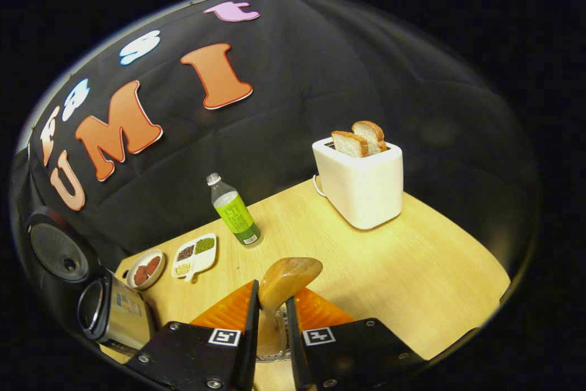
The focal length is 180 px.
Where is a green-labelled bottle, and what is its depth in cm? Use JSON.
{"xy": [235, 211], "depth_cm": 36.0}
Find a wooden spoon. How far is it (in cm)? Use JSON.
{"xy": [289, 278], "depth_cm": 10.7}
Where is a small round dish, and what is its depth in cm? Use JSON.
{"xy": [146, 268], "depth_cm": 47.0}
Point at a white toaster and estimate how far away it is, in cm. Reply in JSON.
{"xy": [362, 183], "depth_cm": 25.5}
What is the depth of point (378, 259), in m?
0.254
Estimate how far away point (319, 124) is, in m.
0.528
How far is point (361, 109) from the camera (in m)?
0.509
